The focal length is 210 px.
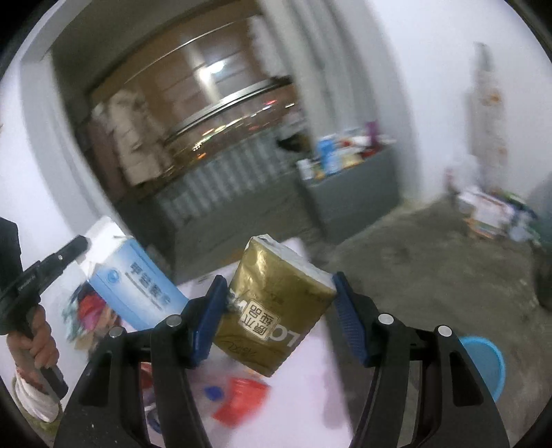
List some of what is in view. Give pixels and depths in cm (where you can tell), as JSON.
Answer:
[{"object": "gold packet", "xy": [276, 307], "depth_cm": 10.4}, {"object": "grey bin", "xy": [348, 193], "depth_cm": 100.6}, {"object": "blue basin", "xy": [483, 362]}]

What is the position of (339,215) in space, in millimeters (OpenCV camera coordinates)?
(297, -67, 1052)

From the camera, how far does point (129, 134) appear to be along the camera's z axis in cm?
126.6

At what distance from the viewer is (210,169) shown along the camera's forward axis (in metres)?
2.205

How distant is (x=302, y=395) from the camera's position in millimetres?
212

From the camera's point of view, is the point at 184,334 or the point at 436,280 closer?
the point at 184,334

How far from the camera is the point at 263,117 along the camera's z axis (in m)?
2.021

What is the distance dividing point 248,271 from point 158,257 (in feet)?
6.245

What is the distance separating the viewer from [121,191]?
149.9 centimetres

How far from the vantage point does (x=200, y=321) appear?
0.254ft

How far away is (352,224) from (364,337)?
1.086 metres

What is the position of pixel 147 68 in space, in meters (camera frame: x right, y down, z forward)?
(-1.457, -1.750, 1.471)

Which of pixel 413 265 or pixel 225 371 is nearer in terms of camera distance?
pixel 225 371

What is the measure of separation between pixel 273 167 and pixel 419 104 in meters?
1.713

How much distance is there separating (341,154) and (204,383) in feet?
3.301

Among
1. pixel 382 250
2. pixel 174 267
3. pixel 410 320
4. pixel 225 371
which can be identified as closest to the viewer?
pixel 225 371

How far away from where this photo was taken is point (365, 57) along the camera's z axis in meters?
0.825

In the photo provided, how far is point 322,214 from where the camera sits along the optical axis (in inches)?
40.28
